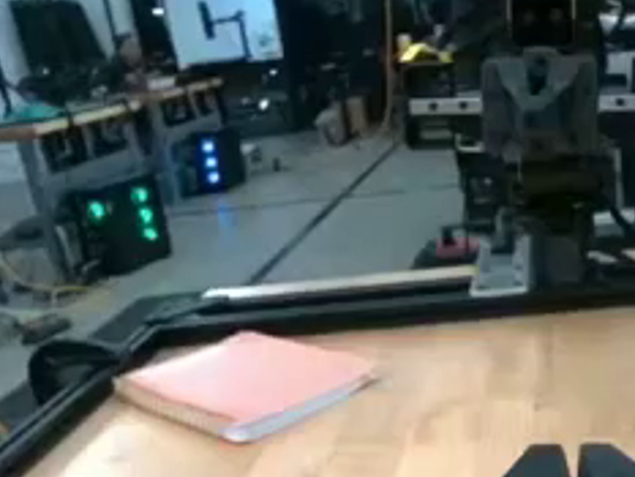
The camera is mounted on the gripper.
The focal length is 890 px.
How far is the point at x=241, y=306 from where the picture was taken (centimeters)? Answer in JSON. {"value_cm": 84.9}
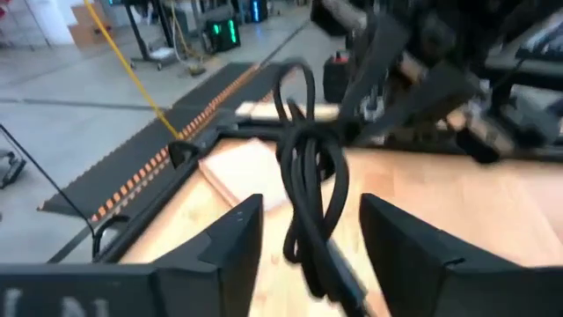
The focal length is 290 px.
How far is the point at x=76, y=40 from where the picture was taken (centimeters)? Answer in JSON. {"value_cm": 501.4}
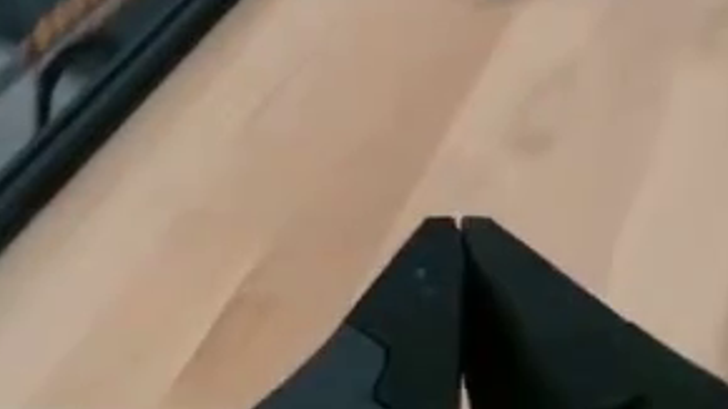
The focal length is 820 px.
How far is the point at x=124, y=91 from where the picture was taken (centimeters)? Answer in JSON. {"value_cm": 41.7}
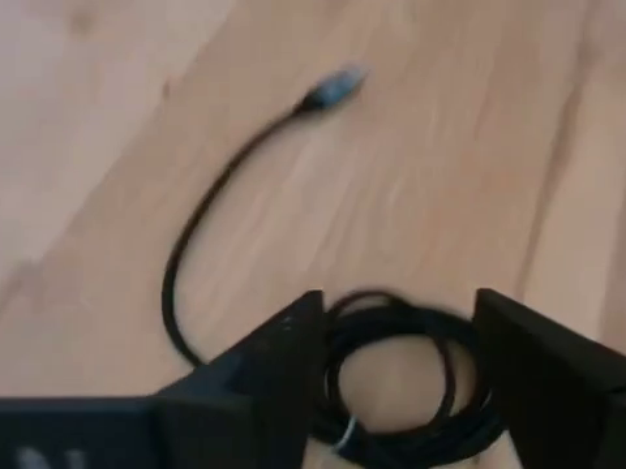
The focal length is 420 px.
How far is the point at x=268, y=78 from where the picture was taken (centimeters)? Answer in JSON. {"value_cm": 21.7}
